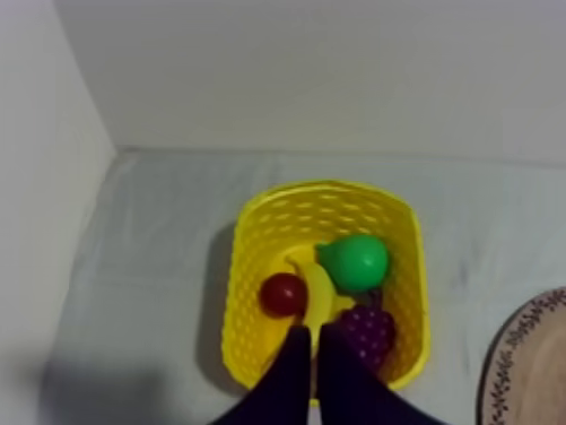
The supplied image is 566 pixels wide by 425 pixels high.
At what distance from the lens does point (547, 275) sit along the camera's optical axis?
501 millimetres

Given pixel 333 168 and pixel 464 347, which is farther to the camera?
pixel 333 168

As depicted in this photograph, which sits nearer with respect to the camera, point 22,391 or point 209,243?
point 22,391

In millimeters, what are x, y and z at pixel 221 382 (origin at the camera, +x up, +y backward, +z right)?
(-189, -459, -69)

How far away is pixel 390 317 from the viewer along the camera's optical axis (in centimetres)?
44.4

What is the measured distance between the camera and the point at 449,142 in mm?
589

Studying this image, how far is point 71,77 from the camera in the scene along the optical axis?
0.499 meters

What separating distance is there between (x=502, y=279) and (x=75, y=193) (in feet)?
1.867

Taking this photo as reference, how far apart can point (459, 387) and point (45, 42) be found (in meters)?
0.624

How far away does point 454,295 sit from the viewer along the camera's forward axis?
50.1 centimetres

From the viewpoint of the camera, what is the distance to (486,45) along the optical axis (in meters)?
0.452

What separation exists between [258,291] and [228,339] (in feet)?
0.326

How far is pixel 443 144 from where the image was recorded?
592 mm

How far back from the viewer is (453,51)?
467mm

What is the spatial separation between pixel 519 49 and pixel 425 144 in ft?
0.648

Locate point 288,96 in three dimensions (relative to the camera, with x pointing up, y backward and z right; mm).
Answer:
(148, -548, 7)

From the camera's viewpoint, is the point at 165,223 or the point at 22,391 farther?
the point at 165,223

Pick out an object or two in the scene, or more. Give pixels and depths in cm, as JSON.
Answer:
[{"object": "pear", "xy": [356, 262], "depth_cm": 47.1}, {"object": "yellow basket", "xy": [255, 220], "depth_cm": 46.0}, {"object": "banana", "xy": [318, 296], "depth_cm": 47.9}]
